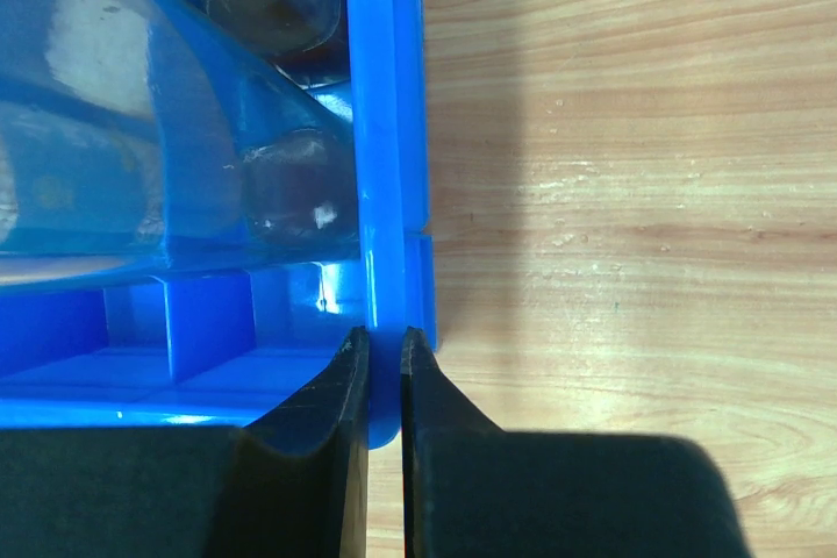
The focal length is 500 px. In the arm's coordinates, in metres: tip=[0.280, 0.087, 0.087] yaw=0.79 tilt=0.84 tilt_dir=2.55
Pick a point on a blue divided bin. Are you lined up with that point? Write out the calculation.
Blue divided bin: pixel (188, 345)
Going straight down, the gripper lands at: (432, 313)
Error right in the picture ≈ -0.082 m
Error up in the picture ≈ -0.008 m
Picture right, in the arm's axes = (cos(yaw), sin(yaw)) = (cos(0.79), sin(0.79)) = (0.704, 0.710)
Picture up, in the arm's axes = (-sin(yaw), cos(yaw)) = (-0.710, 0.704)
Move = error right × picture right + error up × picture up = -0.082 × (0.704, 0.710) + (-0.008) × (-0.710, 0.704) = (-0.052, -0.064) m
Target = tip + move = (0.280, 0.087) + (-0.052, -0.064) = (0.228, 0.023) m
Length of the move = √((-0.052)² + (-0.064)²) = 0.082 m
Lined up (within 0.02 m)? 0.082 ≥ 0.02, so no
